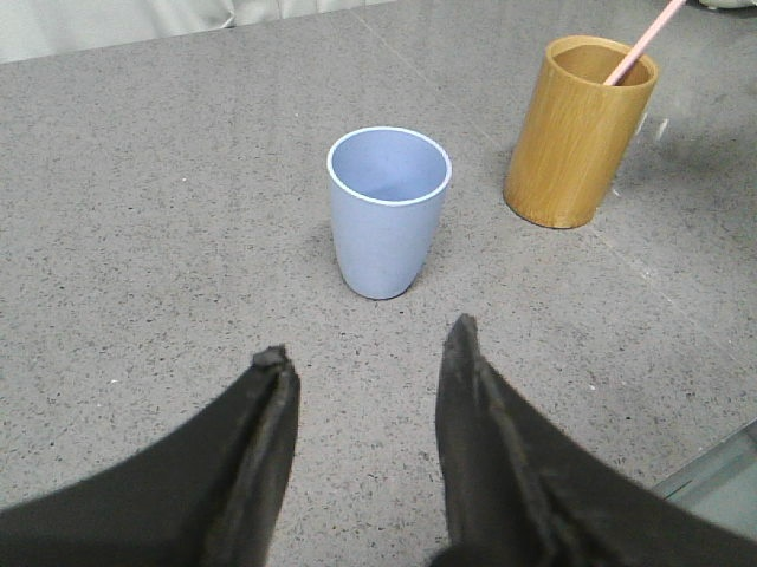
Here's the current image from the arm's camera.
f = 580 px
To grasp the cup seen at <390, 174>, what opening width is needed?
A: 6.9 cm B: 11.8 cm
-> A
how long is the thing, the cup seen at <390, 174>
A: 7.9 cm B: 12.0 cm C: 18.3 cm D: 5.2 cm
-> B
